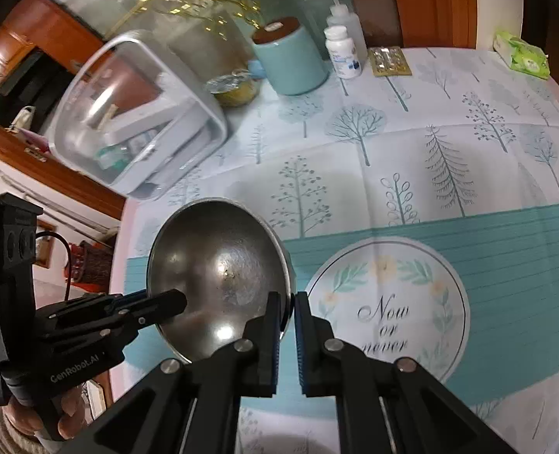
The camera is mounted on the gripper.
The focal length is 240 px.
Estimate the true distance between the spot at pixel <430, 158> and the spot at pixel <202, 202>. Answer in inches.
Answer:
11.1
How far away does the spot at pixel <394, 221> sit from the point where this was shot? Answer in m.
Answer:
0.254
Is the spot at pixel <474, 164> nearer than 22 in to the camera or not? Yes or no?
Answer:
yes
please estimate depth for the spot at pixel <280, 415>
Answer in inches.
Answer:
8.9
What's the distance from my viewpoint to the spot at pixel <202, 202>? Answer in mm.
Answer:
147
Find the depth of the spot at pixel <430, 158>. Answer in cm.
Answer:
25.8
